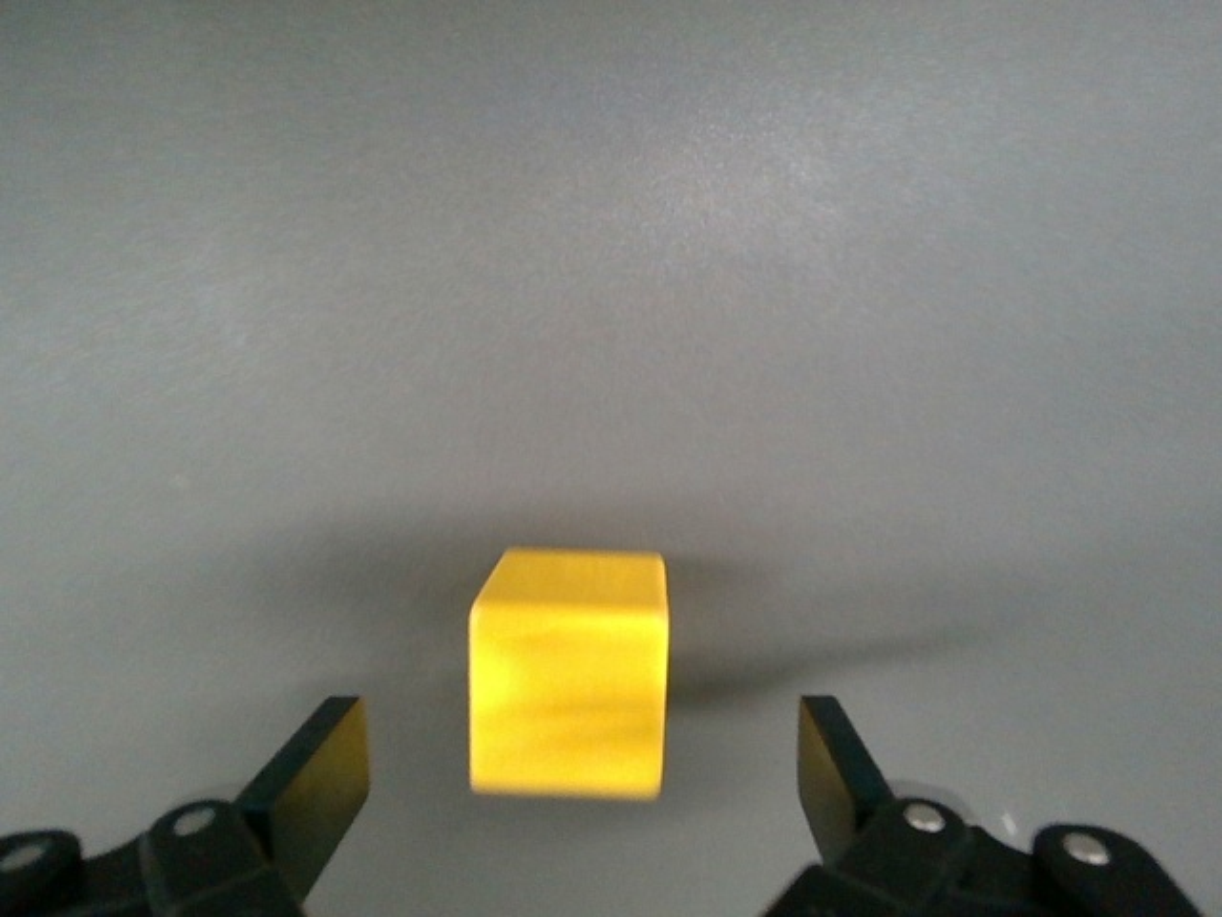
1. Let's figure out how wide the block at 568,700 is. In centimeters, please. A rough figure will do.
5
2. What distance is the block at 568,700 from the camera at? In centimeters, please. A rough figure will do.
17
